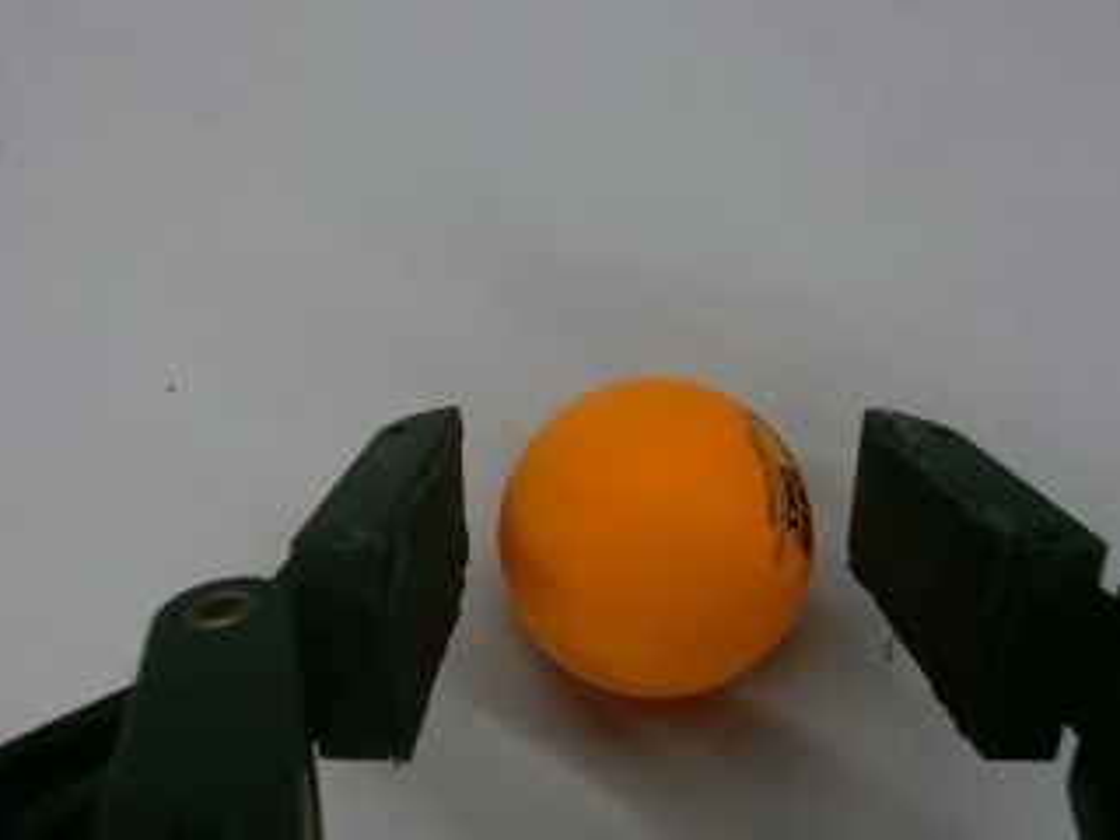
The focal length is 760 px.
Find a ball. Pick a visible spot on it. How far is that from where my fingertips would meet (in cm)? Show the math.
Where the fingertips would meet: pixel (657, 462), depth: about 11.2 cm
Ball: pixel (656, 537), depth: about 8.3 cm
Ahead = object depth - fingertip depth = 8.3 - 11.2 = -2.9 cm
Right of the fingertips: about -0.2 cm
Down from the fingertips: about 0.6 cm
Total distance = sqrt(ahead^2 + right^2 + down^2) = sqrt((-2.9)^2 + (-0.2)^2 + 0.6^2) = 3.0 cm
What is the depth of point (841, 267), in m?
0.143
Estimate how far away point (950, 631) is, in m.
0.074
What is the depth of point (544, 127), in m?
0.160
